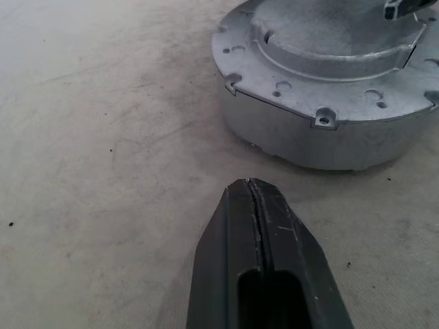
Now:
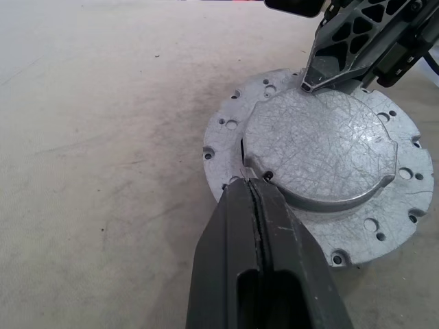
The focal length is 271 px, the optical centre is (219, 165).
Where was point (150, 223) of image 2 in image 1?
[160, 142]
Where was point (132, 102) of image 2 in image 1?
[138, 27]
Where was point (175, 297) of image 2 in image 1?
[187, 209]
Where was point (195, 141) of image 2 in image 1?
[207, 61]
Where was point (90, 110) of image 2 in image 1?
[93, 38]
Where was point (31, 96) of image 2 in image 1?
[33, 28]
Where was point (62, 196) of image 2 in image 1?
[70, 121]
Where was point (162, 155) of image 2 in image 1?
[171, 77]
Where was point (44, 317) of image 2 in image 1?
[58, 229]
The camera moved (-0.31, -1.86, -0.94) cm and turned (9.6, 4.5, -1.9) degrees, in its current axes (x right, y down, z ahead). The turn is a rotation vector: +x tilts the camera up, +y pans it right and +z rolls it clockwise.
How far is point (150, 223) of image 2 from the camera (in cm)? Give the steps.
Same point in image 1: (160, 142)
Lens distortion: small
With the camera's turn undone = (160, 142) rotated by (-9.6, -4.5, 1.9) degrees = (137, 185)
Parallax in y = 185 - 223 = -38 px
Pixels from centre = 185 - 165 = 20 px
Depth = (focal length * move down - pixels from centre * move ahead) / parallax = (271 * (-1.86) - 20 * (-0.94)) / (-38) = (-504.06 - (-18.8)) / (-38) = -485.26 / (-38) = 12.8 cm
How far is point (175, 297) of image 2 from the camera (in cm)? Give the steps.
Same point in image 1: (187, 209)
Lens distortion: small
With the camera's turn undone = (187, 209) rotated by (-9.6, -4.5, 1.9) degrees = (161, 257)
Parallax in y = 257 - 297 = -40 px
Pixels from centre = 257 - 165 = 92 px
Depth = (focal length * move down - pixels from centre * move ahead) / parallax = (271 * (-1.86) - 92 * (-0.94)) / (-40) = (-504.06 - (-86.48)) / (-40) = -417.58 / (-40) = 10.4 cm
